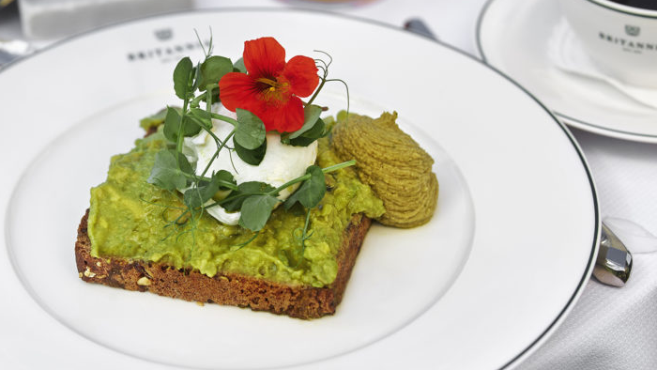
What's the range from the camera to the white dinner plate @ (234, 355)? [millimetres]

497 mm

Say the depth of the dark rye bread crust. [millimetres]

518 mm

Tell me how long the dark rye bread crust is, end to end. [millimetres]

102 mm

